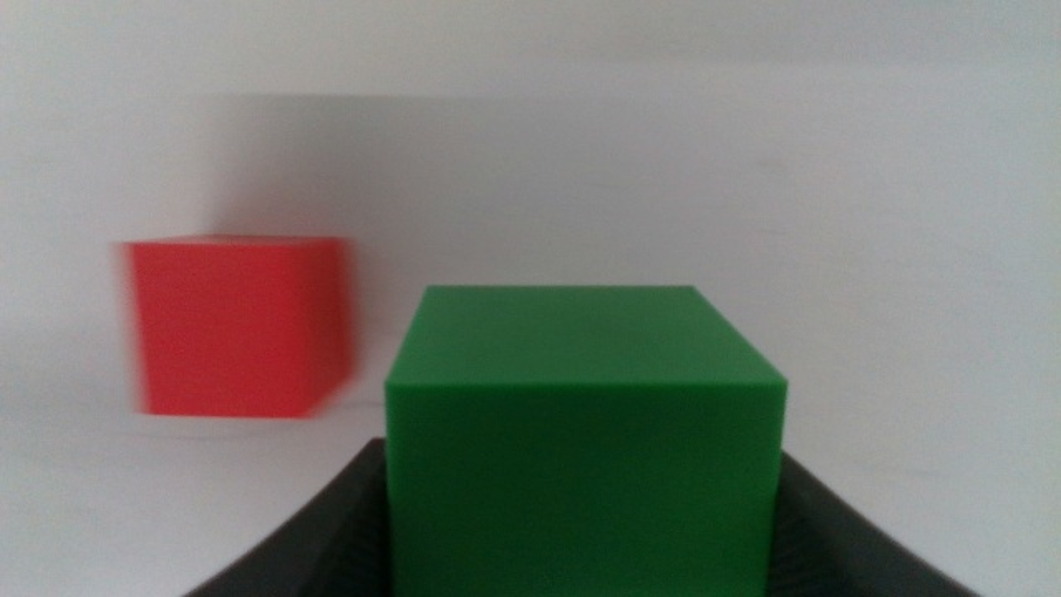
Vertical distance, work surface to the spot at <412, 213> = 0 cm
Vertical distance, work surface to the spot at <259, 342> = 6 cm
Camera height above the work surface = 25 cm
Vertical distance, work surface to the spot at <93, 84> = 0 cm
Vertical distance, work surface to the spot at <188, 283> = 6 cm
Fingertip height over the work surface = 14 cm
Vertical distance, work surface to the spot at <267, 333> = 6 cm
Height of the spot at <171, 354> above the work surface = 6 cm
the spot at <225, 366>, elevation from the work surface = 6 cm
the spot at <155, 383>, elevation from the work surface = 6 cm
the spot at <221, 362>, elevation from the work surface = 6 cm
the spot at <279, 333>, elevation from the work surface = 6 cm
